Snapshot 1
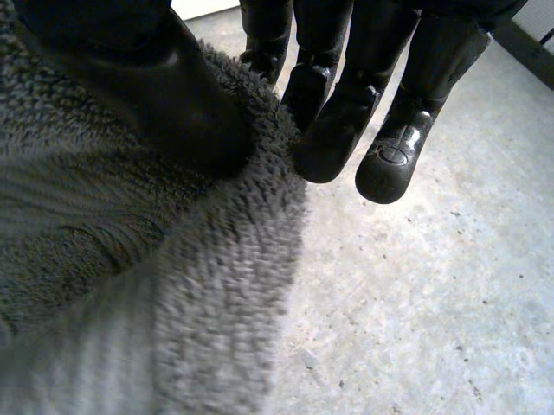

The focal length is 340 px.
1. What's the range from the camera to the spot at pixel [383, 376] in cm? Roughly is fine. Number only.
63
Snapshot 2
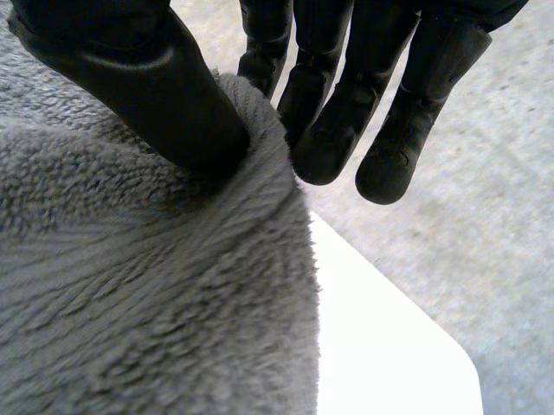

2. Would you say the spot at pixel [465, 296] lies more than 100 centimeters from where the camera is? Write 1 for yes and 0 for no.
0
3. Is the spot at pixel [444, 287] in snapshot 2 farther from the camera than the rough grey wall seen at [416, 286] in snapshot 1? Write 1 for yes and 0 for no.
0
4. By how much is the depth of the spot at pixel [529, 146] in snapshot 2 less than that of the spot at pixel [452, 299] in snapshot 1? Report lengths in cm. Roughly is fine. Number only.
21
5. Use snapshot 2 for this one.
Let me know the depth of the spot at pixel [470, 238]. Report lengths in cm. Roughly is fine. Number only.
58
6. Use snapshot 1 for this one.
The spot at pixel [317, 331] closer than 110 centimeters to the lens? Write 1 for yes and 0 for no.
1
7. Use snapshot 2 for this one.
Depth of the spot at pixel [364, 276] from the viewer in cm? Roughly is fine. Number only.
63
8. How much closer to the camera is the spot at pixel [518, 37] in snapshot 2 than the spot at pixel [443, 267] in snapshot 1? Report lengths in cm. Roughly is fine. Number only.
27
